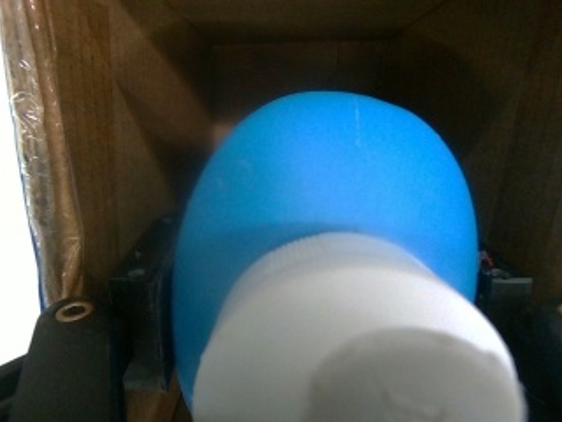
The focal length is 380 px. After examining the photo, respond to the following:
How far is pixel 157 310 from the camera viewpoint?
0.08m

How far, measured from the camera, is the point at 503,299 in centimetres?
8.1

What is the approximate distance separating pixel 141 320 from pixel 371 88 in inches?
7.30

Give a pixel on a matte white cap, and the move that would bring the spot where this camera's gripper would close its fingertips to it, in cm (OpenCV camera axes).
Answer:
(355,343), offset (0.6, 0.9, -6.5)

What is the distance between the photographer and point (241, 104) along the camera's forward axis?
0.719 ft

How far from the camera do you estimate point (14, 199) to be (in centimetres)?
24.6

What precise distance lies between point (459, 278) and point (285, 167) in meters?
0.04

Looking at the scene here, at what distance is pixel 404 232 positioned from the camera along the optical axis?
3.00 inches

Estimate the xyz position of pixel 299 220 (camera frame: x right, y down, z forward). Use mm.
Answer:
(3, 2, 73)

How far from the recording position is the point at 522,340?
3.06 inches

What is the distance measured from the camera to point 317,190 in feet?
0.24

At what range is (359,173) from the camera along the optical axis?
75 mm

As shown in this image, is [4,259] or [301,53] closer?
[301,53]

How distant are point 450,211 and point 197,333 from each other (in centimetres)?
5.9

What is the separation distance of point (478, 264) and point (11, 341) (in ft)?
1.05

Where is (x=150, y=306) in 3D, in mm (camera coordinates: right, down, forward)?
(-26, 19, 75)

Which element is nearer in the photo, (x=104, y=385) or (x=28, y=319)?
(x=104, y=385)

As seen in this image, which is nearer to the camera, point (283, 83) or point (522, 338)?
point (522, 338)
